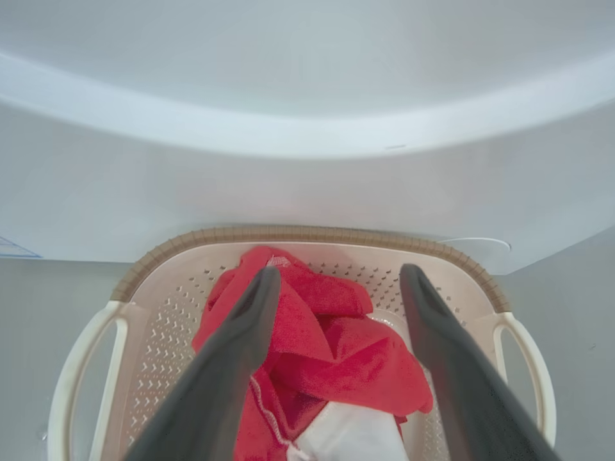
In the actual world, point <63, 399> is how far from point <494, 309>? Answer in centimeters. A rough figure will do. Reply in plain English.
From point <63, 399> to point <494, 309> it is 30 cm.
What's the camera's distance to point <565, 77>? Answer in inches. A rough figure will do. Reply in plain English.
Point <565, 77> is at a depth of 5 in.
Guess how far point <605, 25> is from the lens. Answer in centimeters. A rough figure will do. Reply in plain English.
Point <605, 25> is at a depth of 11 cm.
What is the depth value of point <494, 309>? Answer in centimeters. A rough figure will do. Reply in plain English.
The range from the camera to point <494, 309> is 22 cm.
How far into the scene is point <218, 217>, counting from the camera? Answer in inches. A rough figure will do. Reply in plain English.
Along the camera's viewing axis, point <218, 217> is 10 in out.
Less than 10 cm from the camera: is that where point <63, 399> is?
No
